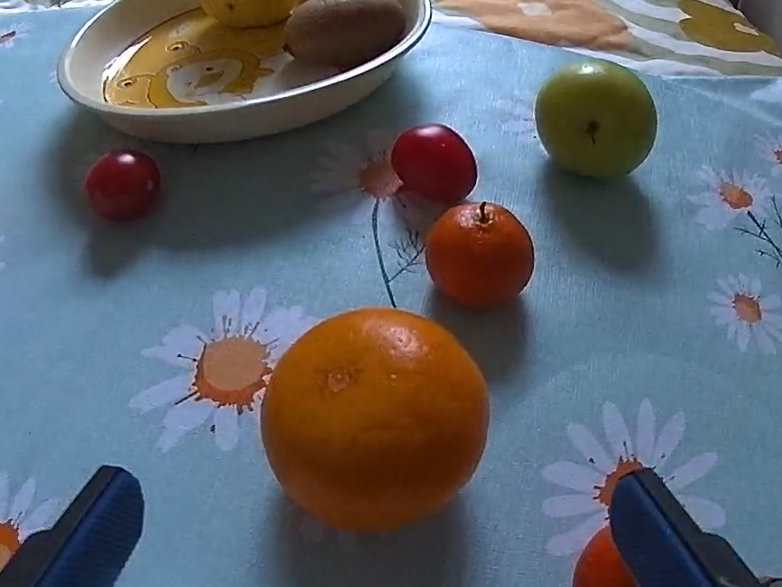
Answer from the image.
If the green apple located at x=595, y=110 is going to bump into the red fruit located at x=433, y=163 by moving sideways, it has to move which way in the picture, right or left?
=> left
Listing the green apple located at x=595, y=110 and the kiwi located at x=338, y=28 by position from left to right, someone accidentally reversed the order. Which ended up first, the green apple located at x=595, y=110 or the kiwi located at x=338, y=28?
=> the green apple
